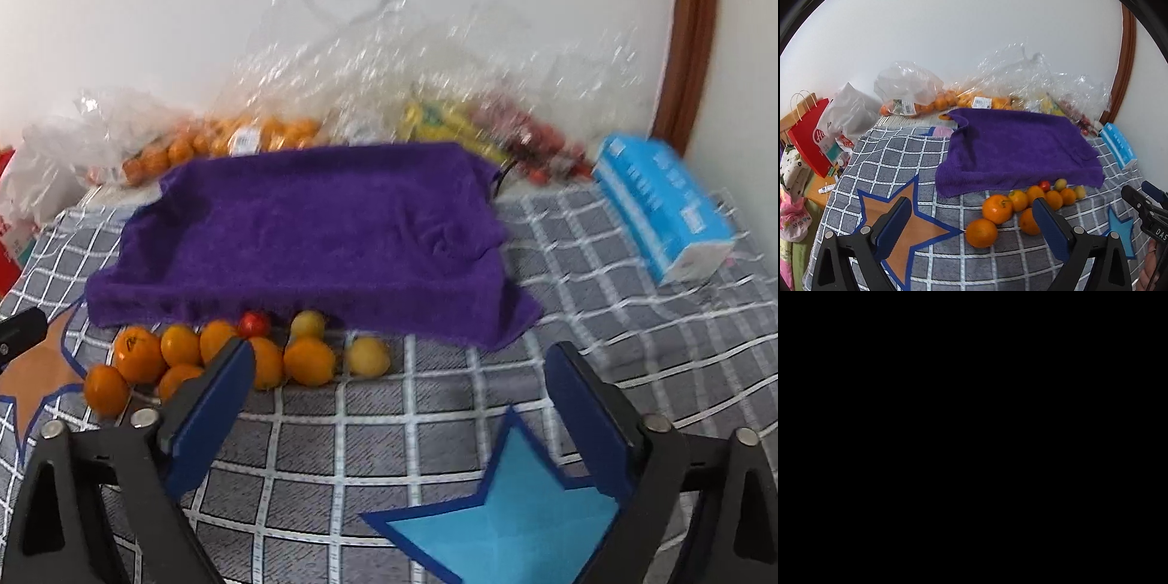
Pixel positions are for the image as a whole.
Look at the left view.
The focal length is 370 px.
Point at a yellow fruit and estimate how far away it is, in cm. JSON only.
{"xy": [367, 354], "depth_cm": 22.5}
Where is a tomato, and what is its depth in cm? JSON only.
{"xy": [253, 325], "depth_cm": 23.9}
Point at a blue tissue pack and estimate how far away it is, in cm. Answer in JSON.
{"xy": [662, 203], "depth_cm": 26.0}
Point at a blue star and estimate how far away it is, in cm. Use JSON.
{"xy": [510, 511], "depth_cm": 15.6}
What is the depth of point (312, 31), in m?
0.40
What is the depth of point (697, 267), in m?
0.25
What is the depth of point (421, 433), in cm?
19.7
